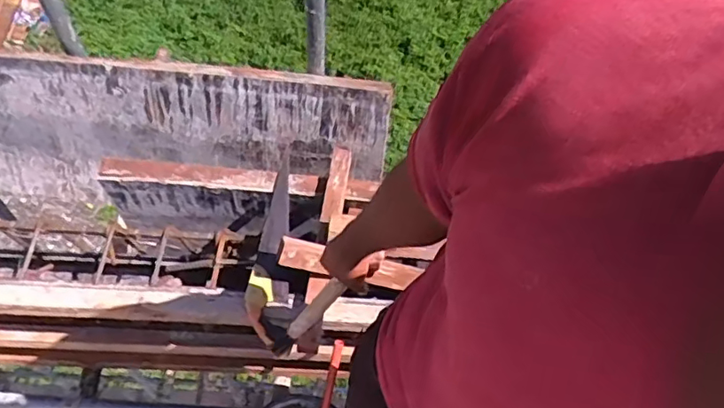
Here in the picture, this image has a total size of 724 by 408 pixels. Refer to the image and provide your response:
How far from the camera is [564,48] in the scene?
0.706ft

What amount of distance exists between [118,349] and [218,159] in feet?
1.904

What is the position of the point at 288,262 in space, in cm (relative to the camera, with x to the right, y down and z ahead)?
(-14.3, 11.3, 108.8)

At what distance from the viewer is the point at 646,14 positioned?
207mm

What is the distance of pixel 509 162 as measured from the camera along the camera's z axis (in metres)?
0.233

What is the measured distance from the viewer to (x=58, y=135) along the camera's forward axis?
5.277 feet

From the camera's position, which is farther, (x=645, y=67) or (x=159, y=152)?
(x=159, y=152)

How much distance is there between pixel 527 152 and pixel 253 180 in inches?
44.15

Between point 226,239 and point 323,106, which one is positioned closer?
point 226,239

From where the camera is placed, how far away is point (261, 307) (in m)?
1.148

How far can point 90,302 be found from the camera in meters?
1.133

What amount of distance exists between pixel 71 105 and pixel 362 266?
3.798 ft

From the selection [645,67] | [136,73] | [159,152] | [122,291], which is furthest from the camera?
[159,152]

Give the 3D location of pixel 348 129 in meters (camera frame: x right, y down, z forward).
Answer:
(-0.038, -0.211, 1.593)

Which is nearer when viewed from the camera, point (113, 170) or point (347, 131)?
point (113, 170)

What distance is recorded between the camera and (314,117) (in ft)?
5.112

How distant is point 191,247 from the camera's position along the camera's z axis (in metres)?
1.510

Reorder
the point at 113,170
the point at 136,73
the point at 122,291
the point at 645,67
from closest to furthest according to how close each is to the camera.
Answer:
the point at 645,67 → the point at 122,291 → the point at 113,170 → the point at 136,73

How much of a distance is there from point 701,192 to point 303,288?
39.70 inches

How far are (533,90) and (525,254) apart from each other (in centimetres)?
6.8

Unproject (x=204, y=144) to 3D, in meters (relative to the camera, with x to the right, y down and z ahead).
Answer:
(-0.453, -0.172, 1.607)

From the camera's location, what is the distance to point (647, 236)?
0.675 ft
